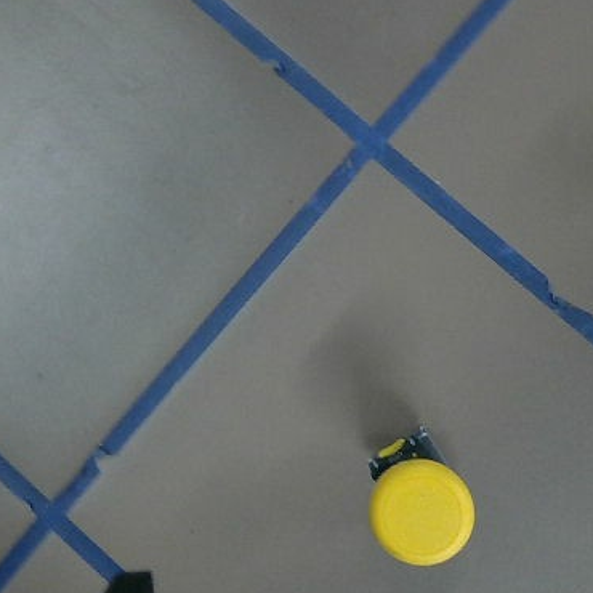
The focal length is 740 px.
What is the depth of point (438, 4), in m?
0.347
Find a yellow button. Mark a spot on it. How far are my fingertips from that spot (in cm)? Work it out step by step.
Where the fingertips would meet: at (376, 589), depth: about 16.0 cm
Yellow button: at (422, 504), depth: about 27.0 cm
Ahead = object depth - fingertip depth = 27.0 - 16.0 = 11.0 cm
Right of the fingertips: about 2.4 cm
Down from the fingertips: about 1.0 cm
Straight-line distance = sqrt(ahead^2 + right^2 + down^2) = sqrt(11.0^2 + 2.4^2 + 1.0^2) = 11.3 cm
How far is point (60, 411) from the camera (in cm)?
37.0
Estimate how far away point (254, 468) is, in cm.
36.0
